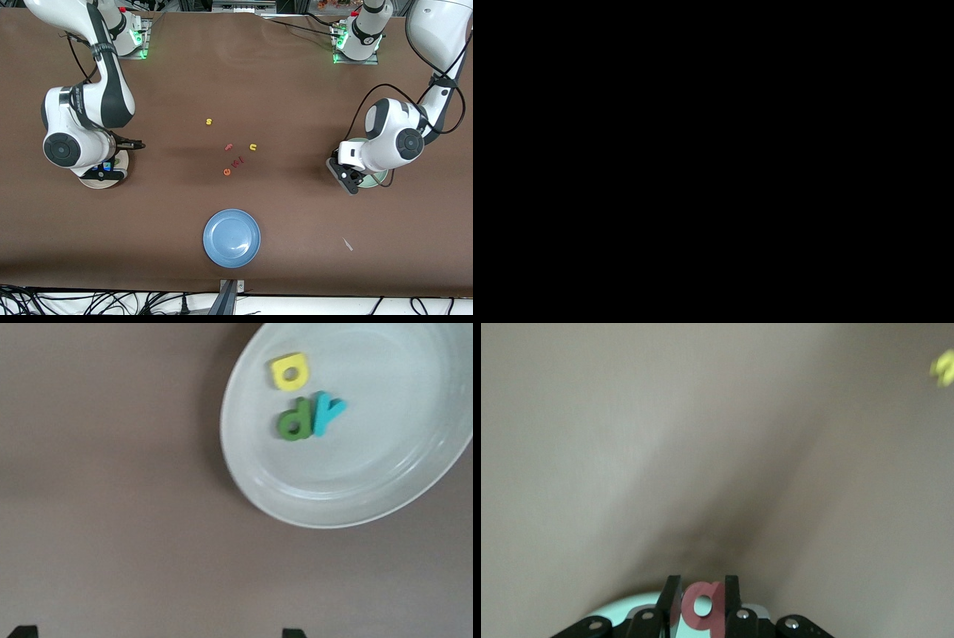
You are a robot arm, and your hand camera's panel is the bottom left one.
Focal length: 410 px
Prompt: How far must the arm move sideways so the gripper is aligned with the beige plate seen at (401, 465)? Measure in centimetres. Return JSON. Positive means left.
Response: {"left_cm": -19.0}

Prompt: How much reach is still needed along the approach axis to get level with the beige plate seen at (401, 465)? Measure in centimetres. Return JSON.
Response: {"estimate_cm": 18.7}

